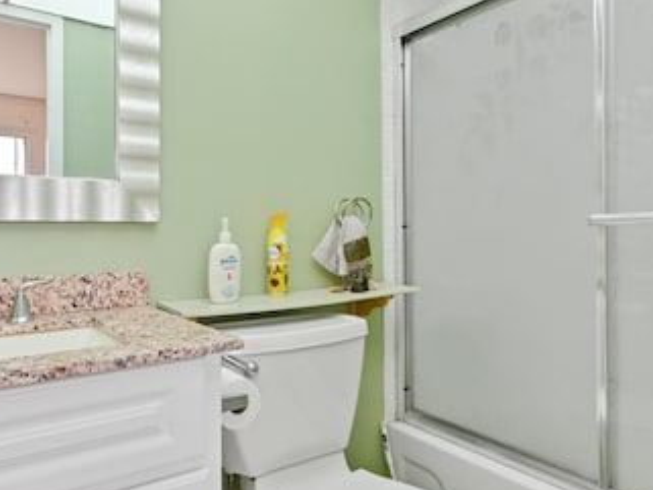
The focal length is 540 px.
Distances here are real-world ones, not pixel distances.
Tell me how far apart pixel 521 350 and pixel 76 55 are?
1.41m

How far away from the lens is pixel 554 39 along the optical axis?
148 cm

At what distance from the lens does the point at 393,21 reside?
1908 millimetres

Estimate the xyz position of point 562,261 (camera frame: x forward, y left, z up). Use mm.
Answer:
(1452, -638, -48)

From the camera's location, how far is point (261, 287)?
156 centimetres

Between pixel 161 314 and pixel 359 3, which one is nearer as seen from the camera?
pixel 161 314

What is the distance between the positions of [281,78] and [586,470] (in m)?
1.37

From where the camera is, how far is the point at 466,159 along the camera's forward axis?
173cm

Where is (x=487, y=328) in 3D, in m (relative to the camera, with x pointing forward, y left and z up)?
(1.66, -0.50, -0.26)

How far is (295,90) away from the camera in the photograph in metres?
1.65

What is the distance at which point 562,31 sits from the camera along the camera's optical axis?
1463mm

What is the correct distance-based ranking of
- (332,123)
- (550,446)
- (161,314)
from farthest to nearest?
1. (332,123)
2. (550,446)
3. (161,314)

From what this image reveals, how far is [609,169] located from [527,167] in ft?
0.77

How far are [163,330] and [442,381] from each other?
1.10 m

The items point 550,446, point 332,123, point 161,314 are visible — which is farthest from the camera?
point 332,123

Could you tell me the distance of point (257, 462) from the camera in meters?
1.29

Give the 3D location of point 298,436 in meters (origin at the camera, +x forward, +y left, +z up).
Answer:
(1.35, 0.07, -0.49)

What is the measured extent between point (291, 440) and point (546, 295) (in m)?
0.80

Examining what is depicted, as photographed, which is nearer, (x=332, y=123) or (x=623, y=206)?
(x=623, y=206)

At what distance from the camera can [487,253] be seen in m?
1.66

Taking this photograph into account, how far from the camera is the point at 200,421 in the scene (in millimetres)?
894

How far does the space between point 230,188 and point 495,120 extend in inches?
32.2
